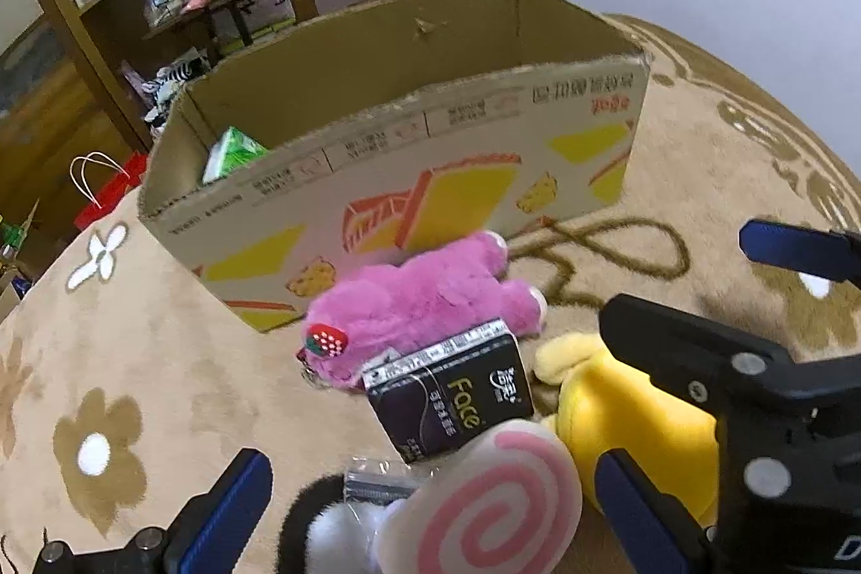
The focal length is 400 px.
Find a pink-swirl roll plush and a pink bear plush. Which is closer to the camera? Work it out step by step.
Pink-swirl roll plush: at (488, 528), depth ≈ 12.0 cm
Pink bear plush: at (444, 292), depth ≈ 16.7 cm
Depths: 12.0 < 16.7
Answer: pink-swirl roll plush
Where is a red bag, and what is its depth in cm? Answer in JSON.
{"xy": [127, 177], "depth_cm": 61.3}
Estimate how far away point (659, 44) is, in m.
0.34
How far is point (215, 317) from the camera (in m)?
0.23
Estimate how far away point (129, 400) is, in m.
0.22
